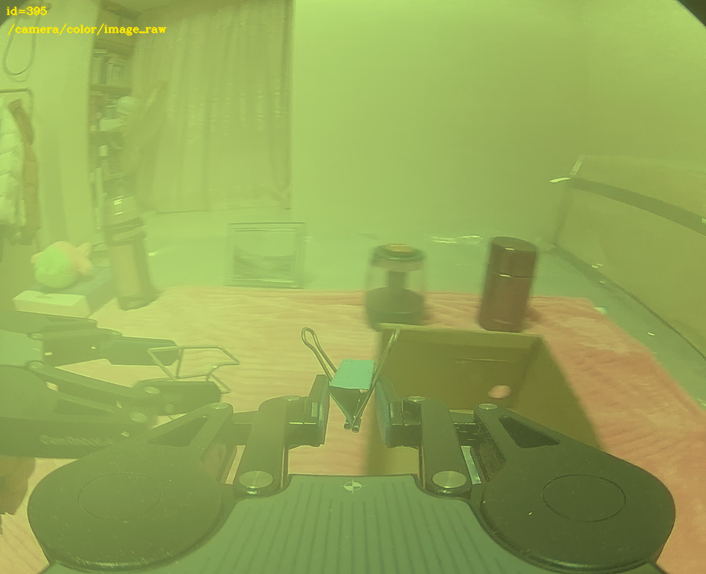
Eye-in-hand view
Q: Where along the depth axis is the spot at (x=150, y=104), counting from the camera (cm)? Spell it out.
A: One hundred twenty-nine centimetres.
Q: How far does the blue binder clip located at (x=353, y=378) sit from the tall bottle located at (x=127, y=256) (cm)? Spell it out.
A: Seventy-seven centimetres.
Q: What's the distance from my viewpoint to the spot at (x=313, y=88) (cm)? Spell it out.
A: One hundred ten centimetres.
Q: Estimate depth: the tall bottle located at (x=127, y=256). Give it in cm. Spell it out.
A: Sixty-six centimetres.
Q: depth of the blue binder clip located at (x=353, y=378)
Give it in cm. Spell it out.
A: Fourteen centimetres.
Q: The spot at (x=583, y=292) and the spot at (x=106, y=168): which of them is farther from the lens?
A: The spot at (x=106, y=168).
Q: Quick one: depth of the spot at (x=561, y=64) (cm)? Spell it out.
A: Ninety-four centimetres.
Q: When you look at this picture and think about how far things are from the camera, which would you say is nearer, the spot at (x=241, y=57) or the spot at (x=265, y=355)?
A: The spot at (x=265, y=355).
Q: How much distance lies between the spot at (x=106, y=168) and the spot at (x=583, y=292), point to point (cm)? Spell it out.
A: Two hundred forty-two centimetres.
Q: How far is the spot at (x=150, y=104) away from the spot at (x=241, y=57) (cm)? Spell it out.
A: Seventy-one centimetres.
